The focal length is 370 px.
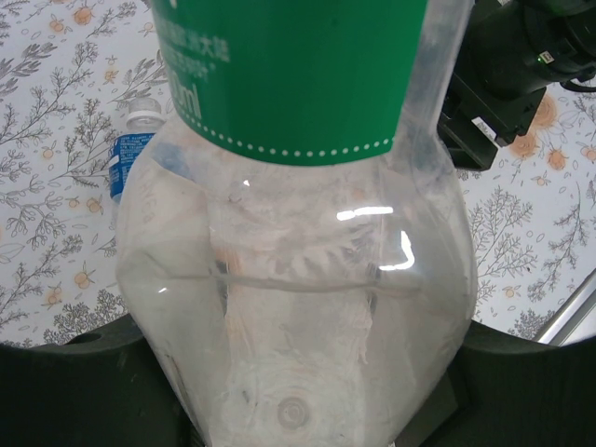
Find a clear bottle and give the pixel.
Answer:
(298, 279)

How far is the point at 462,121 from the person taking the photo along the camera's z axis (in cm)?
25.9

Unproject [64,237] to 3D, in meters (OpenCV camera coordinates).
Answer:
(-0.213, 0.013, 0.335)

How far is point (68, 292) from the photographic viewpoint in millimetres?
329

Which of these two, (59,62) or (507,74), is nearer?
(507,74)

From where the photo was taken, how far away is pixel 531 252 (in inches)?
13.98

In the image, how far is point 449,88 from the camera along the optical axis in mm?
248

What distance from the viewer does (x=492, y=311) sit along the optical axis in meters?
0.35

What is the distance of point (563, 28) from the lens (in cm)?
18.9

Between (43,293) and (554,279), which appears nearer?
(43,293)

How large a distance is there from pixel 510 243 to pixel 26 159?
1.555ft

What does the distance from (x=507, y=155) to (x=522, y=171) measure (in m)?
0.02

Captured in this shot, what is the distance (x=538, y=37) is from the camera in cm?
20.0

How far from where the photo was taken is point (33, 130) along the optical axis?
0.35 meters

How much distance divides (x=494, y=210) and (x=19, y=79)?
0.48m

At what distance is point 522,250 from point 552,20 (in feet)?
0.75

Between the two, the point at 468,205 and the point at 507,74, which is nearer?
the point at 507,74

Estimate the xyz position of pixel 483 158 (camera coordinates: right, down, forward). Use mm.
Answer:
(140, -48, 268)
